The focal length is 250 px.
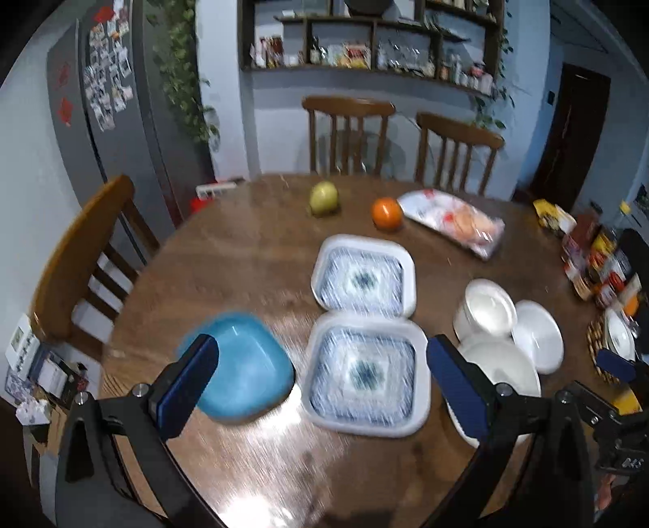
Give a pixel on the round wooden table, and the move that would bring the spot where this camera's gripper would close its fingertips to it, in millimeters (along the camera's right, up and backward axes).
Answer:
(243, 252), offset (-145, 59, -293)

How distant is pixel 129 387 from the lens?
0.23 m

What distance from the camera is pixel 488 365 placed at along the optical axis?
0.821 ft

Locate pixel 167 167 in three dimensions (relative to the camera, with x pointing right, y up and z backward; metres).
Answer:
(-0.752, 0.467, -0.937)

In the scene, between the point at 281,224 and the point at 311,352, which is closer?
the point at 311,352

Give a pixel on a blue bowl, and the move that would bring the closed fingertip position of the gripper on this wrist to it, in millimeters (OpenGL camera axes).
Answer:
[243,366], offset (-101, -89, -147)

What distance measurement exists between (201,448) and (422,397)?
26.4 cm

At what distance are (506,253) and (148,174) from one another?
1328mm

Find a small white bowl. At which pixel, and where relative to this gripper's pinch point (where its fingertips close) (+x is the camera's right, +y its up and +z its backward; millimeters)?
(487, 311), offset (235, -31, -173)

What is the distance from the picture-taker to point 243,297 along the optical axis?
355 millimetres

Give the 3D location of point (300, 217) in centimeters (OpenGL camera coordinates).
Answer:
(-5.2, 9.8, -49.7)

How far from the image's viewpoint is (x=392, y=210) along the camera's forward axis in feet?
1.46

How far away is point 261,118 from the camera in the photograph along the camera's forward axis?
123.6 centimetres

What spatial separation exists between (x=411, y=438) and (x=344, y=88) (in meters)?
1.43

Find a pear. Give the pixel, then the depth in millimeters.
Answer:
[323,197], 472 millimeters

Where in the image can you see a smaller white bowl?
(538, 335)

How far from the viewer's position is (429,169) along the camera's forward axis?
52.25 inches

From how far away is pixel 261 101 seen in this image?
1.16m

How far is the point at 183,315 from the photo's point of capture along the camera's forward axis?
327 mm

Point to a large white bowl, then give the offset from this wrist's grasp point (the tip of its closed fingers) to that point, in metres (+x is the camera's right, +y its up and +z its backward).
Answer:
(507,366), offset (0.235, -0.095, -0.108)

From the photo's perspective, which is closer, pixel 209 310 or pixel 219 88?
pixel 209 310

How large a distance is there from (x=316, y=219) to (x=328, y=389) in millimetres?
328
